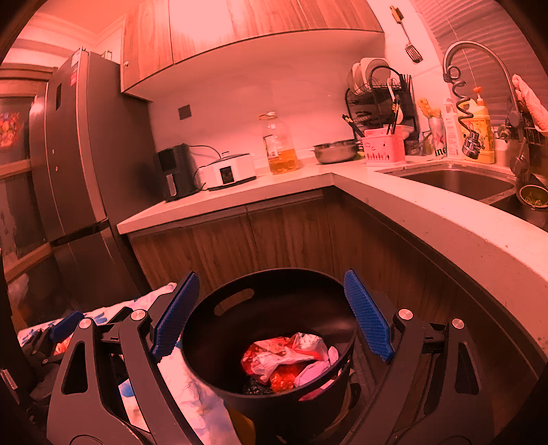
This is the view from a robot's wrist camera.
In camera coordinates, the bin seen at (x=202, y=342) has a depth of 25.3 centimetres.
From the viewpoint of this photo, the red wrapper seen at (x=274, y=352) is 30.9 centimetres away.
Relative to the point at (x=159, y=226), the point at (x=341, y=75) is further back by 26.0 centimetres.
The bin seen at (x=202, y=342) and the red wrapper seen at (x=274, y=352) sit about 13.1 centimetres from each other.
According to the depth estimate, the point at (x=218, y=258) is 83.2 centimetres from the camera.
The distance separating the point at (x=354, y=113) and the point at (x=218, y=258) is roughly 113.6 centimetres.
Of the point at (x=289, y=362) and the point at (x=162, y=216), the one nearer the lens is the point at (x=289, y=362).
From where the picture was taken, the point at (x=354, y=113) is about 111.4 centimetres away.
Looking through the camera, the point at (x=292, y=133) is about 119.1 centimetres away.
